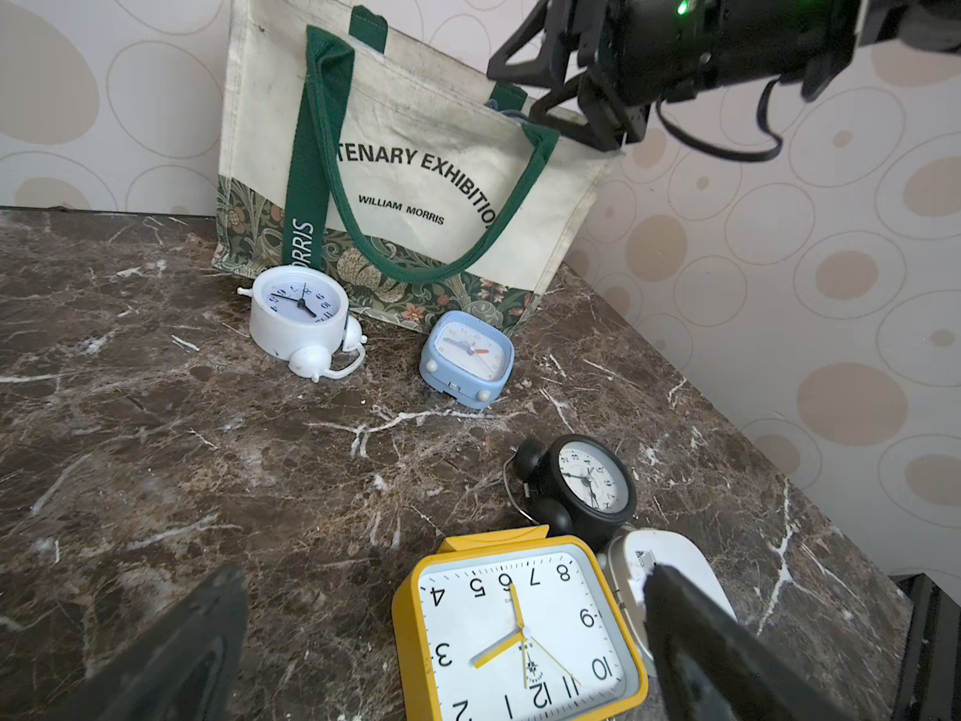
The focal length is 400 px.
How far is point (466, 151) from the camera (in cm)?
31.7
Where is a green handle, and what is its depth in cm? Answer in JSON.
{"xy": [328, 53], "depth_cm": 28.7}
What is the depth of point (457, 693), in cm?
22.2
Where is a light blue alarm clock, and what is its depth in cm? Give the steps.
Position in the image: (468, 351)
Edges: (428, 338), (506, 381)
Apparent size = sqrt((506 - 428)^2 + (381 - 338)^2) = 89 px
True size ≈ 8.8 cm
Depth = focal length * true size / apparent size = 400 * 8.8 / 89 = 39.6 cm
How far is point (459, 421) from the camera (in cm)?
39.6
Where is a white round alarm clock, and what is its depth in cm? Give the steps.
Position in the image: (304, 324)
Edges: (276, 266), (327, 377)
Apparent size = sqrt((327 - 276)^2 + (377 - 266)^2) = 122 px
True size ≈ 11.4 cm
Depth = focal length * true size / apparent size = 400 * 11.4 / 122 = 37.4 cm
